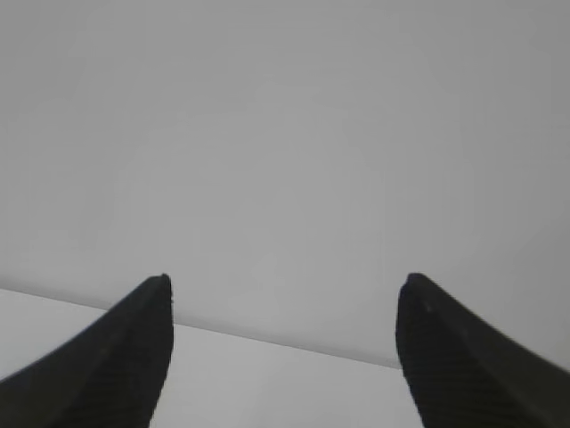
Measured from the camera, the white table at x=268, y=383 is 57.7 centimeters away.
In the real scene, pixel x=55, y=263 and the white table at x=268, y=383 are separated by 37.5 centimeters, point to point.
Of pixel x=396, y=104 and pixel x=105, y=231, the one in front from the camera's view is pixel x=396, y=104.
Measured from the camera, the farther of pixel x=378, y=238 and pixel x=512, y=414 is pixel x=378, y=238.
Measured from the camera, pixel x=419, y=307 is 10.5 centimeters away.
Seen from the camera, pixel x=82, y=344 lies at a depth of 8.2 centimeters.
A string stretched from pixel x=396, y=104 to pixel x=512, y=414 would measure 44.5 centimeters.
